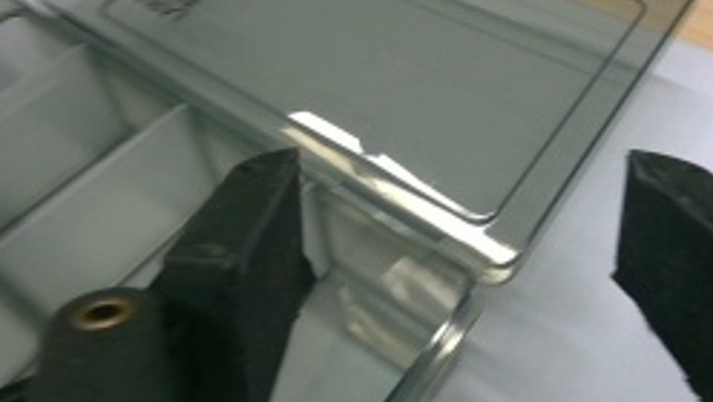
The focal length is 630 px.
[INFO] true distance the surface at (33,346) to the surface at (495,58): 17.8cm
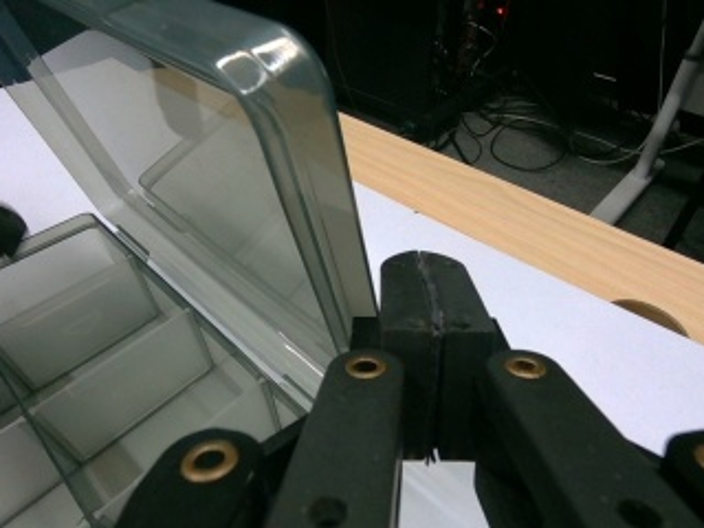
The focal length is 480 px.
[INFO] true distance the surface at (460,60) to the surface at (141,416): 167.0cm
